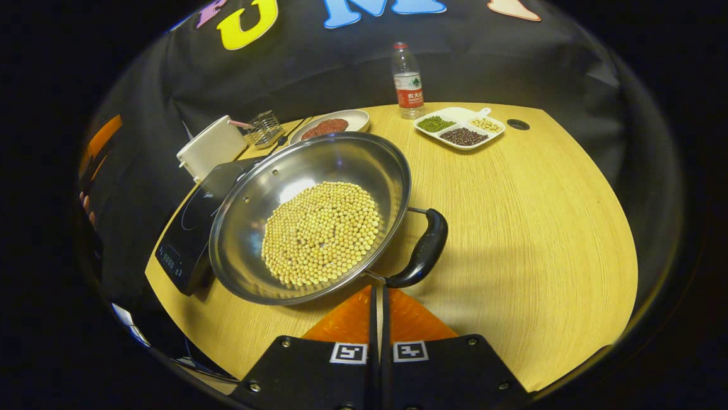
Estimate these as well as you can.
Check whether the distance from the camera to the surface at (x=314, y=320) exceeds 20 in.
no
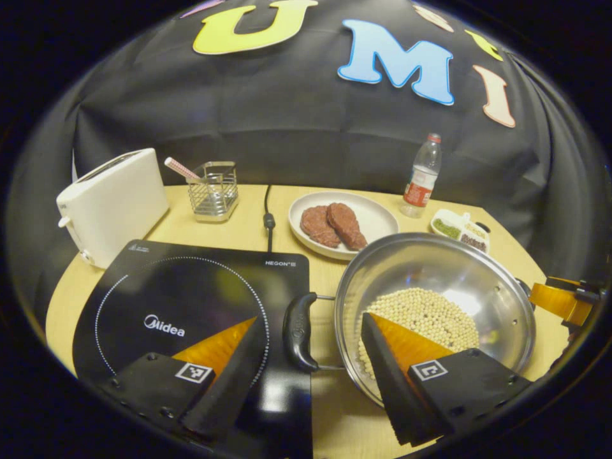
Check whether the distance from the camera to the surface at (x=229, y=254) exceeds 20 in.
no
